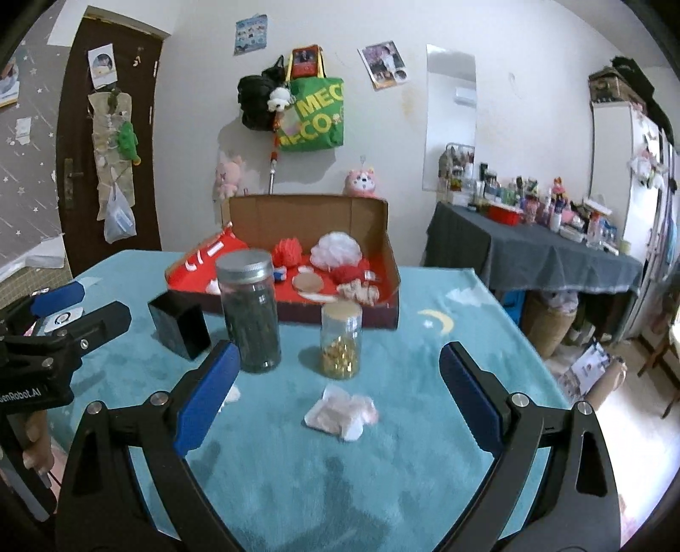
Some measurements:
is point (222, 125) closer than 30 inches to the camera
Return a boolean.
False
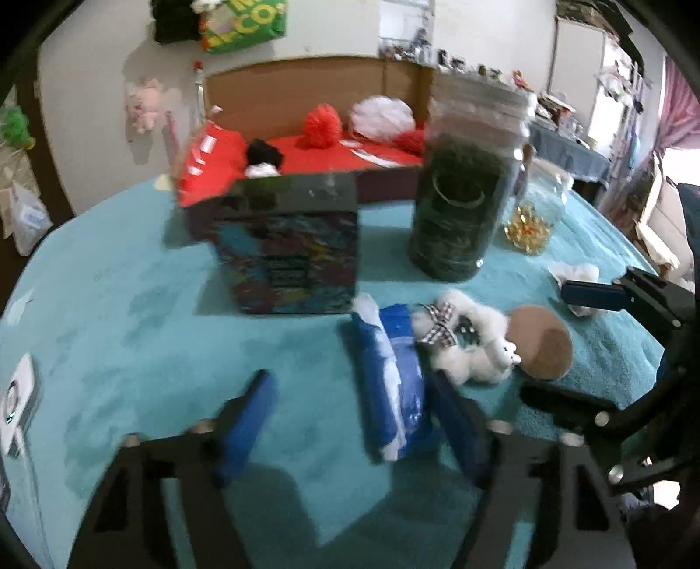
is point (207, 353) closer than 3 inches to the camera
Return a boolean.
False
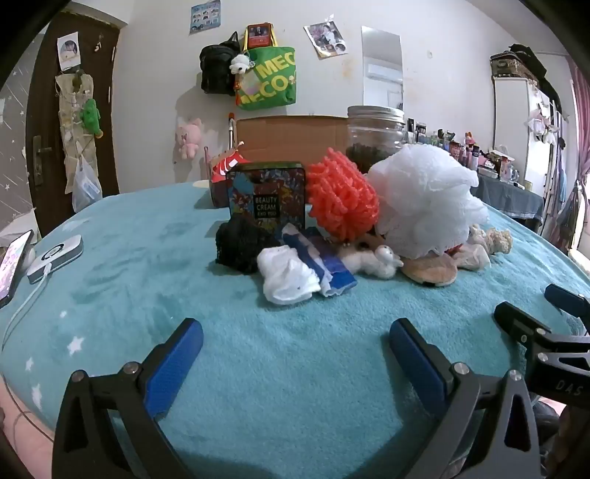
is point (195, 80) closer than 16 inches to the camera
Return a boolean.
False
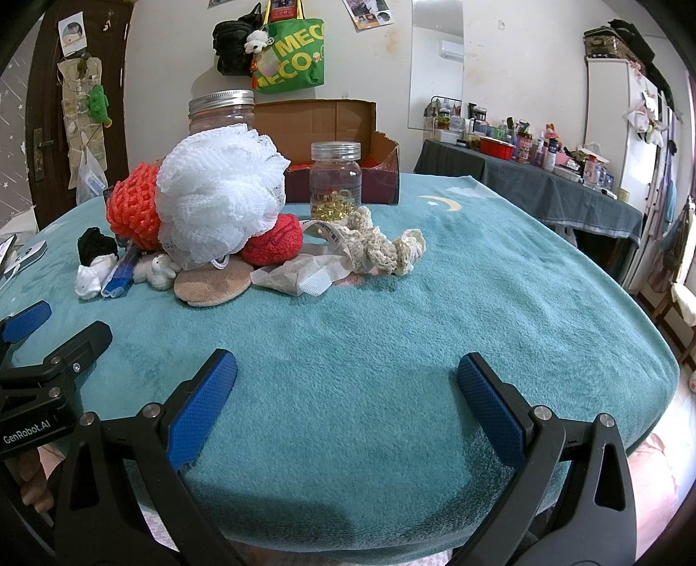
is point (390, 344) closer than 10 inches to the camera
Return a boolean.
True
